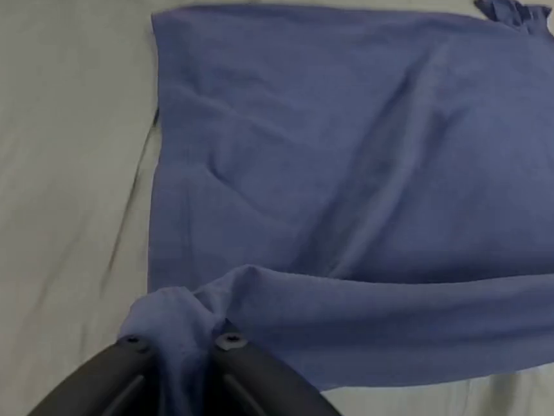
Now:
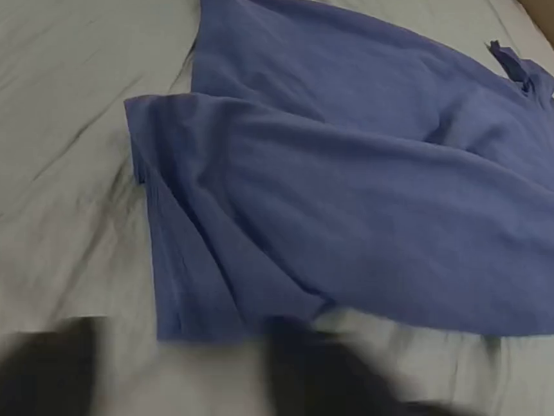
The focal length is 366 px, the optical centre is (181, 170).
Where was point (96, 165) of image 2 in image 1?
[66, 318]
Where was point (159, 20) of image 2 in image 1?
[105, 126]
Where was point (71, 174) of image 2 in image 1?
[46, 332]
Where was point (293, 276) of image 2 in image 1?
hidden
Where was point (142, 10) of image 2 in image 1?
[87, 118]
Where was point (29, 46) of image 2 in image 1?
out of view
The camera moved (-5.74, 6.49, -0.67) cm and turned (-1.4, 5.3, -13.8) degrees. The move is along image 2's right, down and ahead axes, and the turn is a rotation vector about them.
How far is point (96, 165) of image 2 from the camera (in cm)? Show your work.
Match in image 1: (66, 318)
Lens distortion: too large to triangulate
Depth: about 19.9 cm
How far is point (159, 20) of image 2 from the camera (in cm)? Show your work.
Match in image 1: (105, 126)
Lens distortion: too large to triangulate
Depth: about 28.5 cm
